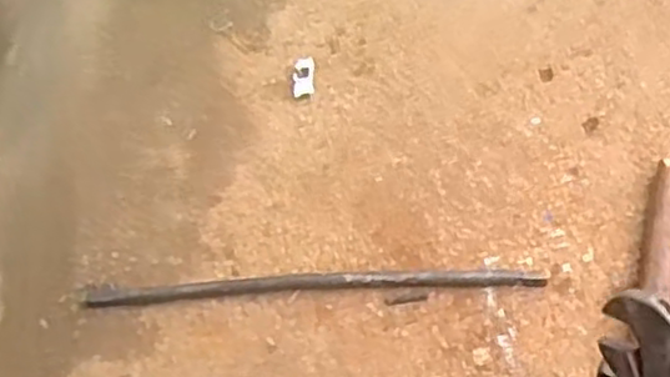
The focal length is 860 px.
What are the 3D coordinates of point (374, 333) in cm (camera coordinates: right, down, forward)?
(4.1, 14.7, 85.9)

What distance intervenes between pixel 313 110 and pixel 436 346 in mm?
352

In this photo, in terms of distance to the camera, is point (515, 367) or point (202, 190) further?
point (202, 190)

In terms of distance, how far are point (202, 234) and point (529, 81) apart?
421 mm

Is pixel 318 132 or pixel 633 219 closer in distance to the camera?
pixel 633 219

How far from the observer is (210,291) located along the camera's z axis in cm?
92.4

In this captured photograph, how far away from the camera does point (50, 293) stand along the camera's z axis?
38.27 inches

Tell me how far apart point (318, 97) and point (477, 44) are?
20.7 centimetres

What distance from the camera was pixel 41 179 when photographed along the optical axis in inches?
43.08

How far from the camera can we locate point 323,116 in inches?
40.98

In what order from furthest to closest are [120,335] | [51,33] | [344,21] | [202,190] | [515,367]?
[51,33], [344,21], [202,190], [120,335], [515,367]

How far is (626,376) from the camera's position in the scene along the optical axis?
412mm

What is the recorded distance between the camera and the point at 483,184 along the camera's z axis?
93.7 centimetres

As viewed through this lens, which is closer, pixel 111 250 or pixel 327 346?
pixel 327 346

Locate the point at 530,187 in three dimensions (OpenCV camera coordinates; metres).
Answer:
(0.215, -0.001, 0.921)

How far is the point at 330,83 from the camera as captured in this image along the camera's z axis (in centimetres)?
107.3

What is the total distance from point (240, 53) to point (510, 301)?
1.662 ft

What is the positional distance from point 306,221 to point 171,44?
35.9 cm

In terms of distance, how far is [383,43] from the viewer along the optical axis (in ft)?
3.582

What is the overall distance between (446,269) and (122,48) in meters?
0.563

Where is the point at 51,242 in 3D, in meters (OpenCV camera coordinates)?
(-0.324, 0.063, 1.017)

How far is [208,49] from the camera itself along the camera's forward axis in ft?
3.752

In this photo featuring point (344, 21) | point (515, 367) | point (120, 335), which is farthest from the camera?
point (344, 21)
